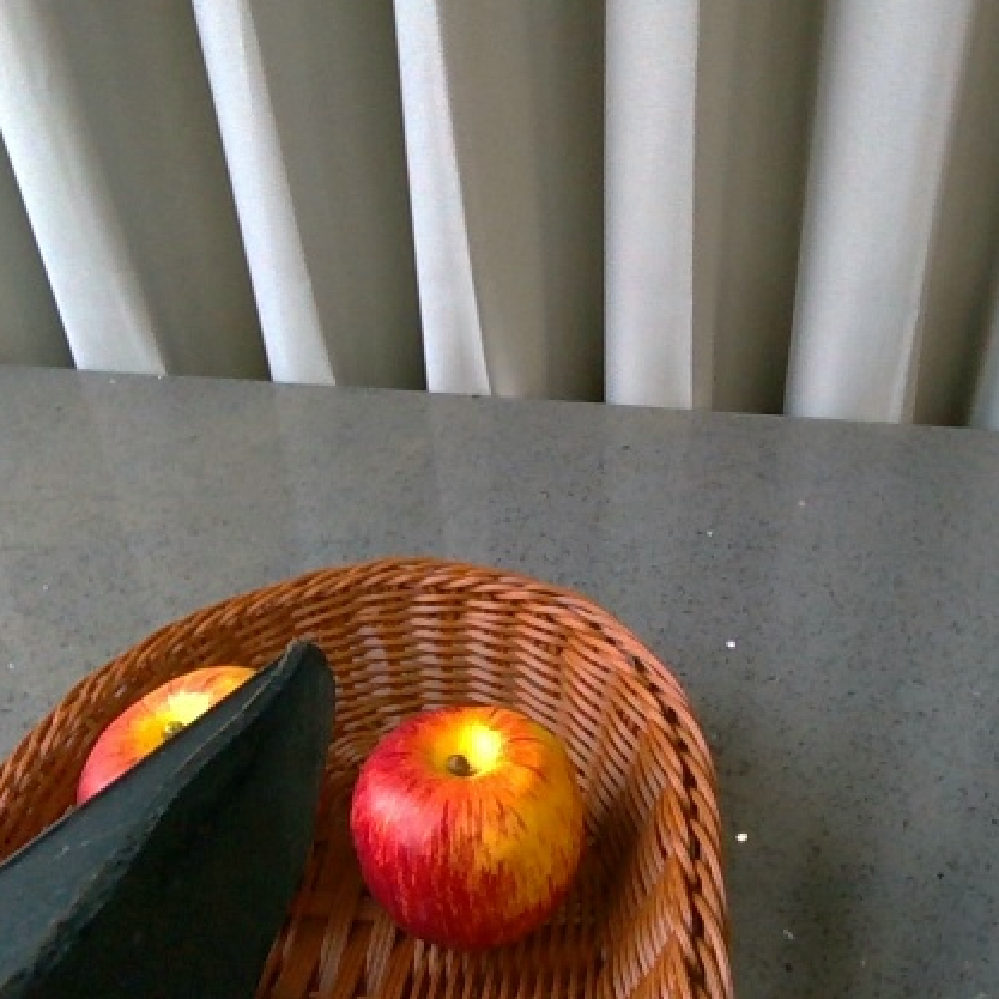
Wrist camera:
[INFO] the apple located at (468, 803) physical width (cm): 7.2
